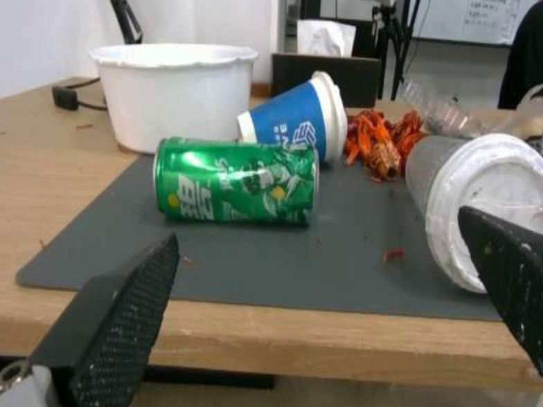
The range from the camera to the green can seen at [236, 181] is 28.8 centimetres.
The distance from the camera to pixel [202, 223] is 31.0 centimetres.
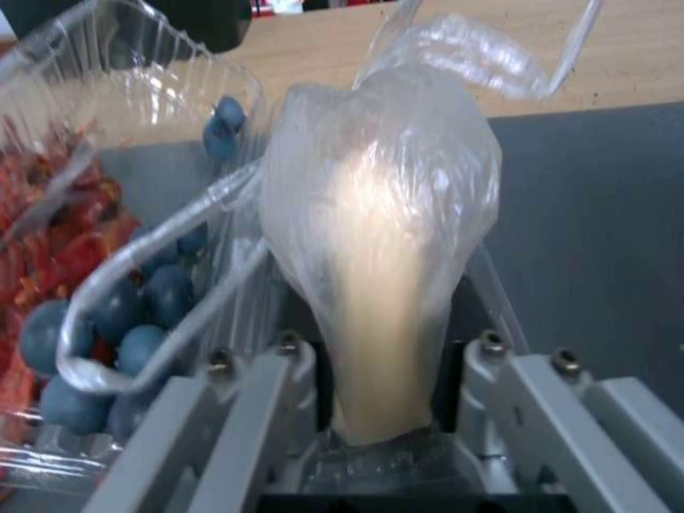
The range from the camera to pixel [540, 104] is 24.3 centimetres.
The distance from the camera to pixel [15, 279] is 14.4 centimetres.
